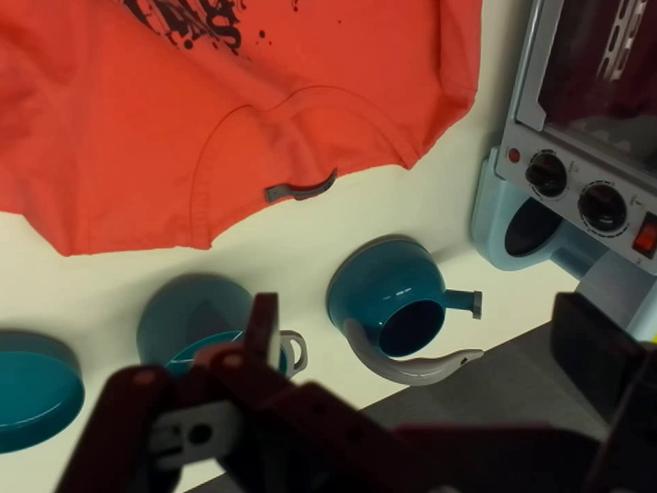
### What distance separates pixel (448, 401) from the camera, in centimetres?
around 94.1cm

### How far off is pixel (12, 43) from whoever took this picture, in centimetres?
around 27.3cm

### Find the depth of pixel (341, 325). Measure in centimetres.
around 52.2cm

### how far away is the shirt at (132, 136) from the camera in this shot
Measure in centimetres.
around 33.6cm

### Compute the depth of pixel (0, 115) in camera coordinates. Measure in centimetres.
around 29.2cm

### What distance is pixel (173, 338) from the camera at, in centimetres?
around 39.1cm

